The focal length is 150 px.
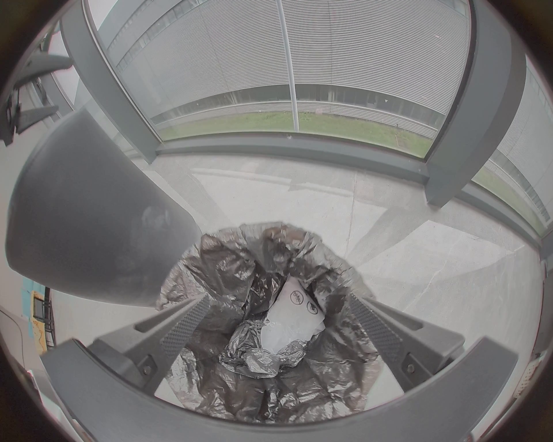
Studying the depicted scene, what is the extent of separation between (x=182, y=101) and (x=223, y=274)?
29.57 inches

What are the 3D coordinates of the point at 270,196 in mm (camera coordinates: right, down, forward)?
(-15, -77, 456)

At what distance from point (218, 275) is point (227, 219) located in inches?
12.09

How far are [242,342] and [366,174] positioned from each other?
537 millimetres

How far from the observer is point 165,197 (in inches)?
12.06

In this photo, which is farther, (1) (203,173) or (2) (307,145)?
(1) (203,173)

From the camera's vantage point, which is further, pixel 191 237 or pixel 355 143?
pixel 355 143

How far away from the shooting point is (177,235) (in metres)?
0.297

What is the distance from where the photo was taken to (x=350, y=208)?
0.393m

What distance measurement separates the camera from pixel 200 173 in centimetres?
57.8

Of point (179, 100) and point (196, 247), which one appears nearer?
point (196, 247)

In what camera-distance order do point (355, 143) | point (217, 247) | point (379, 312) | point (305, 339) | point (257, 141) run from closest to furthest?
point (379, 312) < point (217, 247) < point (305, 339) < point (355, 143) < point (257, 141)

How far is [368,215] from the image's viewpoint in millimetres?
373

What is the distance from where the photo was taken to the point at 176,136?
0.690m

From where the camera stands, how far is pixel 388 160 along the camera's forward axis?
389 millimetres

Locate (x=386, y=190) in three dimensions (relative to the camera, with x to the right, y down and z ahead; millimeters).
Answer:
(343, -99, 395)

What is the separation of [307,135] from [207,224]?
46.3 cm

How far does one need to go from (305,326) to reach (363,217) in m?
0.313

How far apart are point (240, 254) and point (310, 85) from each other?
0.492m

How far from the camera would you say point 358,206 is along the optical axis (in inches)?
15.36

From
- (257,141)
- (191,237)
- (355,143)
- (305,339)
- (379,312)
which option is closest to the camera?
(379,312)

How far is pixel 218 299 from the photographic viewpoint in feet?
0.521

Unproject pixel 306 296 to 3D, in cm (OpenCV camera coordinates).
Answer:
(4.7, 11.6, 21.7)
